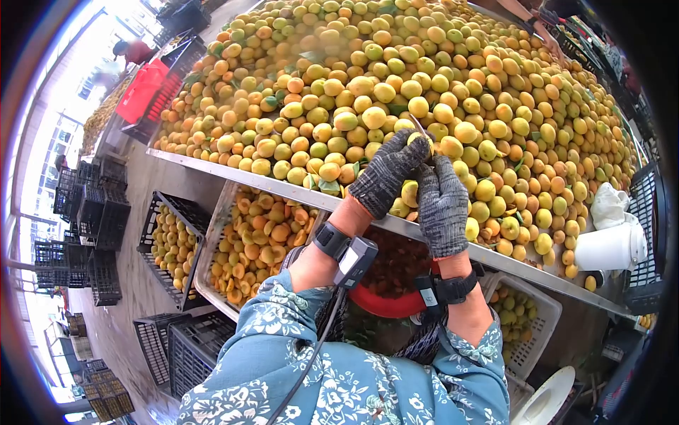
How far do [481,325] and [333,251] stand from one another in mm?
238

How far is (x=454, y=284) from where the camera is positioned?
244 mm

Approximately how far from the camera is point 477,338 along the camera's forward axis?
9.03 inches

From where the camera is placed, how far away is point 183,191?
1031mm

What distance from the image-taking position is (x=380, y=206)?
10.89 inches

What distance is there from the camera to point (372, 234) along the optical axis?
0.692 meters

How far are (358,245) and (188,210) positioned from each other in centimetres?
89.8

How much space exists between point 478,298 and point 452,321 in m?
0.053

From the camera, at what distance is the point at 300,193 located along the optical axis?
1.278ft

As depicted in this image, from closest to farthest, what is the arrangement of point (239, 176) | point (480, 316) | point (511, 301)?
1. point (480, 316)
2. point (239, 176)
3. point (511, 301)

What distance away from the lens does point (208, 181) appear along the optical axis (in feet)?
2.985

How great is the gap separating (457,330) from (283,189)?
0.378 m

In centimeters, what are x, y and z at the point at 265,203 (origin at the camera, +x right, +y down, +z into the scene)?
(-22.6, -6.9, 65.2)

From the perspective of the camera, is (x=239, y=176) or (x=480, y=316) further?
(x=239, y=176)

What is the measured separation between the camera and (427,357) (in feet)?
1.078

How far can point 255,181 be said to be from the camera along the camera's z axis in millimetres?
412

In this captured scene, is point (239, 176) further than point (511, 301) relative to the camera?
No

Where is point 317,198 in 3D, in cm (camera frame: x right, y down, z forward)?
(-3.6, -4.8, 38.3)

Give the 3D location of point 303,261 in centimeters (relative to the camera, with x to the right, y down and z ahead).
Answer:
(-5.0, 5.0, 30.7)

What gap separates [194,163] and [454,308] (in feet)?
2.094

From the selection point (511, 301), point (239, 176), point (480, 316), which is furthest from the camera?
point (511, 301)

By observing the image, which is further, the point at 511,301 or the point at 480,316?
the point at 511,301

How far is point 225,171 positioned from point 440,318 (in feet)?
1.686
